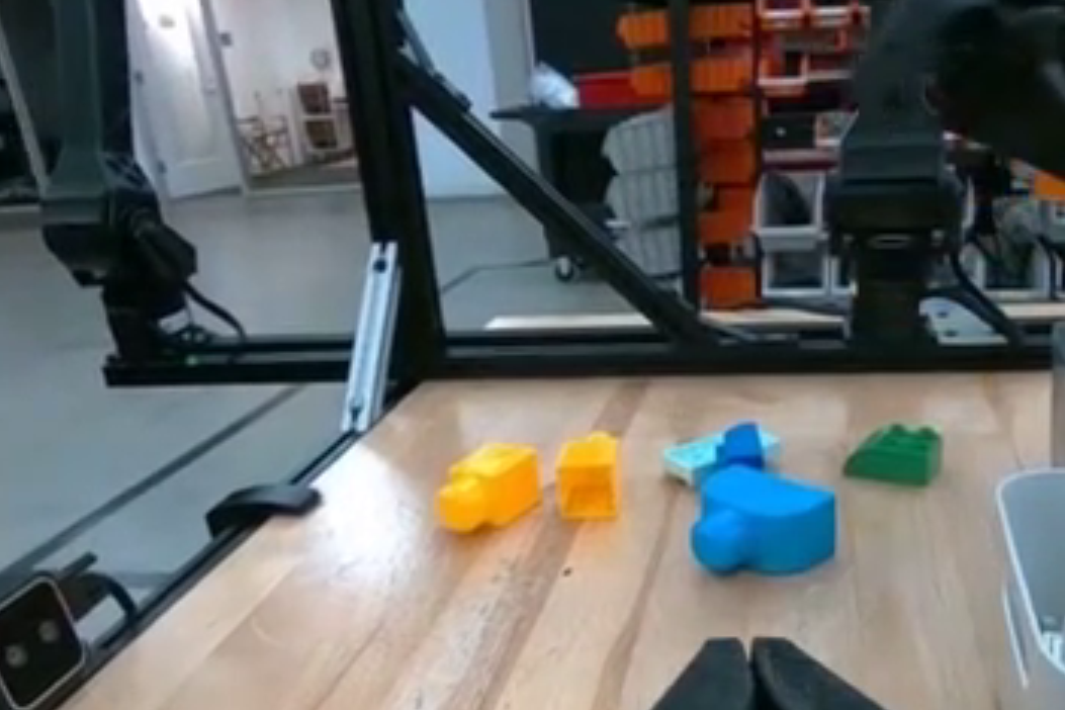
Does a 2.9 centimeters opening suffice to grasp the small yellow plastic brick at (490, 493) across its width?
No.

I'd like the distance from the camera to the small yellow plastic brick at (490, 493).
52.4 centimeters from the camera.

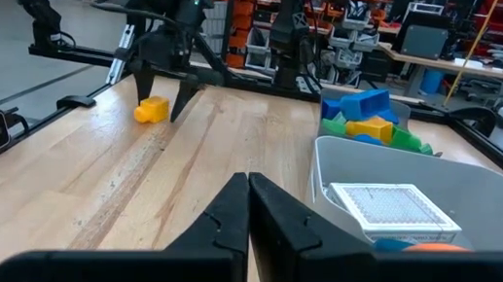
I'd like the distance from the camera to the small yellow plastic brick at (152, 111).
51.4 centimeters from the camera.

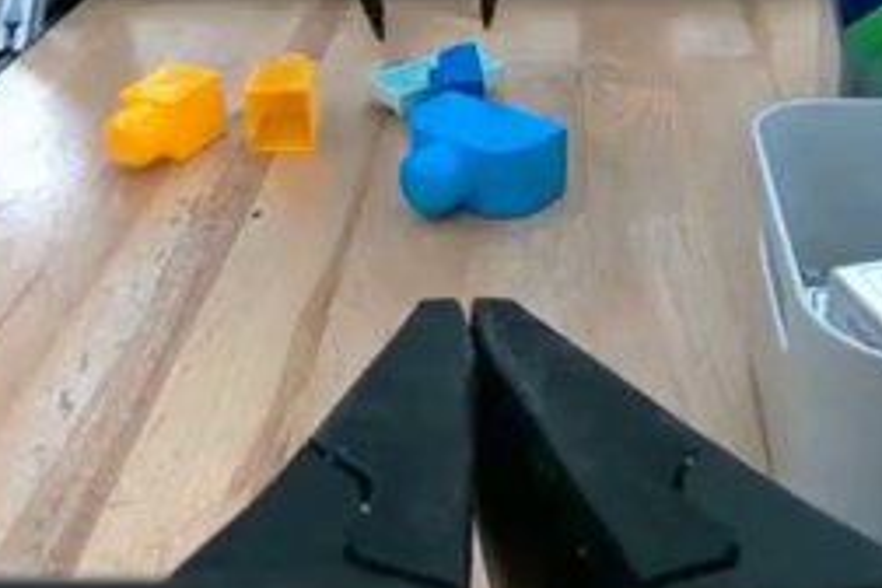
I'd like the distance from the camera to the small yellow plastic brick at (169, 124).
52.4 centimeters from the camera.

